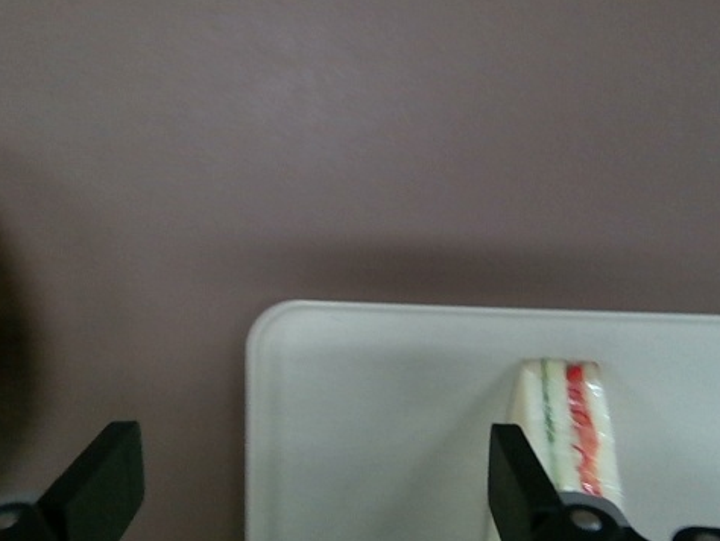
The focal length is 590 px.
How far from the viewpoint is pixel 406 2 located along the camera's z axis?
0.340 m

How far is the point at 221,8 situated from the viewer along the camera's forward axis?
13.50 inches

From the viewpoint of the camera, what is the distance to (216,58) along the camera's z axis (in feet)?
1.142

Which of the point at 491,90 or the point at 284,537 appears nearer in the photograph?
the point at 491,90

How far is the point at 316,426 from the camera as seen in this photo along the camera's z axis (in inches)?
15.18

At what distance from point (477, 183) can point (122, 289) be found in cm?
23.2

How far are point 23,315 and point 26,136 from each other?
113 mm

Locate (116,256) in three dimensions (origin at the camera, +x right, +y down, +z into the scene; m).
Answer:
(-0.153, -0.009, 0.370)

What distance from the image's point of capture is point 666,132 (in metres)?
0.349

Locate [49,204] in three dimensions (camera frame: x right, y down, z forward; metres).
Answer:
(-0.194, -0.041, 0.365)

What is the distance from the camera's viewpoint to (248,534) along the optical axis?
39.8cm

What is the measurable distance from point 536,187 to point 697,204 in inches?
3.92

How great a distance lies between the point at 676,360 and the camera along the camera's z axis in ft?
1.221

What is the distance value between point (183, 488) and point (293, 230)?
0.188m

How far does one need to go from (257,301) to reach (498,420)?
0.565 ft

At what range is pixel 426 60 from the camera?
34.6 centimetres

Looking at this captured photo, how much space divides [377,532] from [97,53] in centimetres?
35.2

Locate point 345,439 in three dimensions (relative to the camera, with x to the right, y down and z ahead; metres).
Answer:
(-0.009, 0.109, 0.387)

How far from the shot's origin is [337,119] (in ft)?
1.158

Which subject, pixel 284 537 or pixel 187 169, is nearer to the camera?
pixel 187 169
